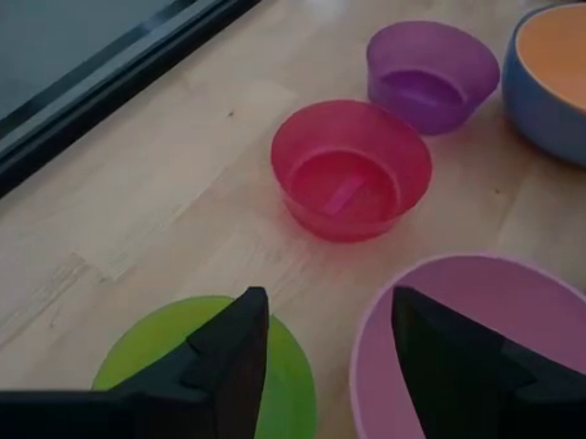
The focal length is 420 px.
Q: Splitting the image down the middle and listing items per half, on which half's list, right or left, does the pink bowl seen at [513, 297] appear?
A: right
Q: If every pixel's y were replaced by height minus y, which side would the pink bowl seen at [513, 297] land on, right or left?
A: right
